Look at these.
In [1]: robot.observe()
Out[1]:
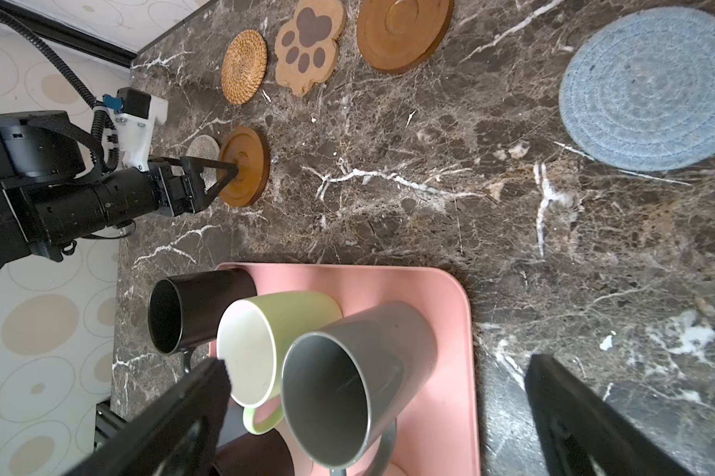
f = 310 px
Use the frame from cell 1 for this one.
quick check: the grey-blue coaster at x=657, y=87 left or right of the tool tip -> right
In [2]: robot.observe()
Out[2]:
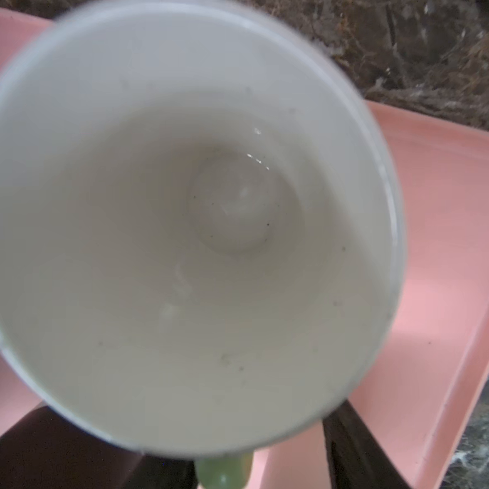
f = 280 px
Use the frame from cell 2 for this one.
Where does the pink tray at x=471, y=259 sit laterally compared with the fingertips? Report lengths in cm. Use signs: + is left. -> -12.1
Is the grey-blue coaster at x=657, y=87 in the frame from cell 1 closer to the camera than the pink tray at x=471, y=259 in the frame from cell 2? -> no
